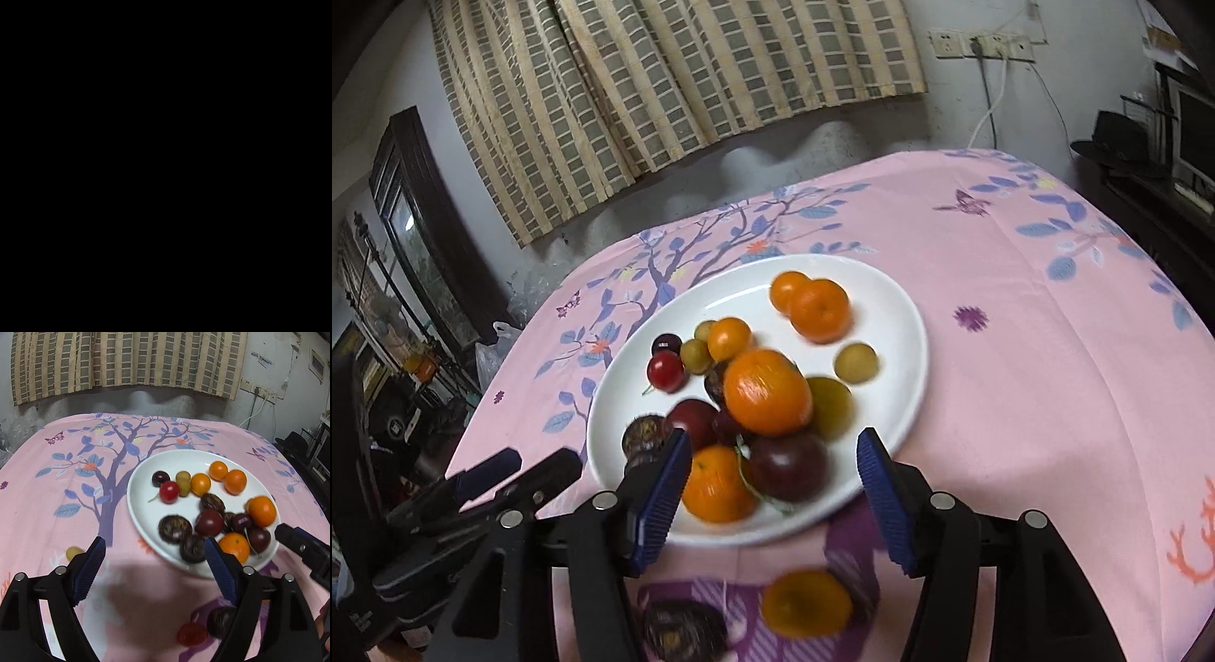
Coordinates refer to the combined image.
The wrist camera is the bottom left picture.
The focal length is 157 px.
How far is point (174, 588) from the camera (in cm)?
15.6
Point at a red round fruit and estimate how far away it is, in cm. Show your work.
Position in the image: (169, 492)
Edges: (169, 481), (169, 504)
Apparent size = 504 − 481 = 23 px
Actual size ≈ 3.3 cm
Distance from the camera = focal length × actual size ÷ apparent size = 157 × 3.3 ÷ 23 = 22.5 cm
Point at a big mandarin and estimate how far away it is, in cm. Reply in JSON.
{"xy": [262, 511], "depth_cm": 15.3}
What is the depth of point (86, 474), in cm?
27.7
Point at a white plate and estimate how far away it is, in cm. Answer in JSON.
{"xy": [144, 509], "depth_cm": 21.7}
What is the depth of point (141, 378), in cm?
67.1
